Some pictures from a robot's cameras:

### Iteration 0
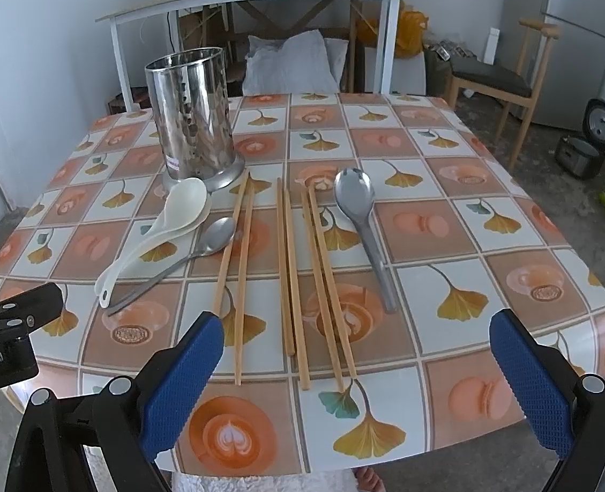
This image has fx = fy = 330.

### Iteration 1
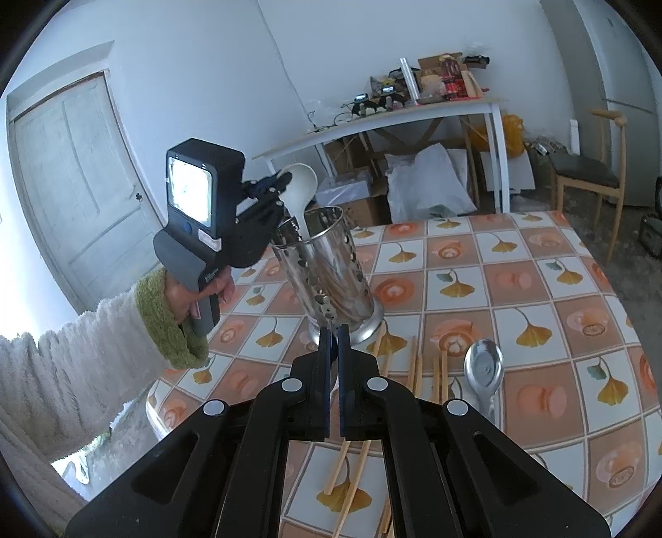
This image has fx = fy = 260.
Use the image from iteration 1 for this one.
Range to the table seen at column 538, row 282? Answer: 293 millimetres.
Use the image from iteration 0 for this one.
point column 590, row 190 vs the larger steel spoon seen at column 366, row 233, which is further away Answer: Point column 590, row 190.
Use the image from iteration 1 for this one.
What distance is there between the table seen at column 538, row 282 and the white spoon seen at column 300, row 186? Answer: 369 millimetres.
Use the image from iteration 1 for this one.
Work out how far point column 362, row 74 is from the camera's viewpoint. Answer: 1688 millimetres.
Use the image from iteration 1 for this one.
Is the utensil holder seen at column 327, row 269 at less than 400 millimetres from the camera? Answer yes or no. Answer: Yes.
